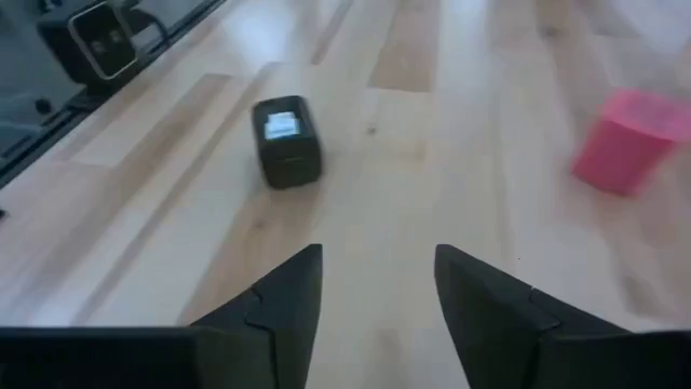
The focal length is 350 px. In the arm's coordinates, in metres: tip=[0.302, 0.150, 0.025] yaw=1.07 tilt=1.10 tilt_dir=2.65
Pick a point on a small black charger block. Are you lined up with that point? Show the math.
Small black charger block: pixel (288, 149)
Where the gripper would land if it went straight down: (375, 320)
Gap right in the image ≈ -0.040 m
Gap up in the image ≈ 0.076 m
Image right, in the arm's axes = (cos(yaw), sin(yaw)) = (cos(1.07), sin(1.07)) = (0.480, 0.877)
Image up, in the arm's axes = (-sin(yaw), cos(yaw)) = (-0.877, 0.480)
Move = gap right · image right + gap up · image up = -0.040 · (0.480, 0.877) + 0.076 · (-0.877, 0.480) = (-0.086, 0.001) m
Goal = tip + move = (0.302, 0.150) + (-0.086, 0.001) = (0.216, 0.151) m
Length of the move = √((-0.086)² + 0.001²) = 0.086 m
Lined up (within 0.02 m)? 0.086 ≥ 0.02, so no
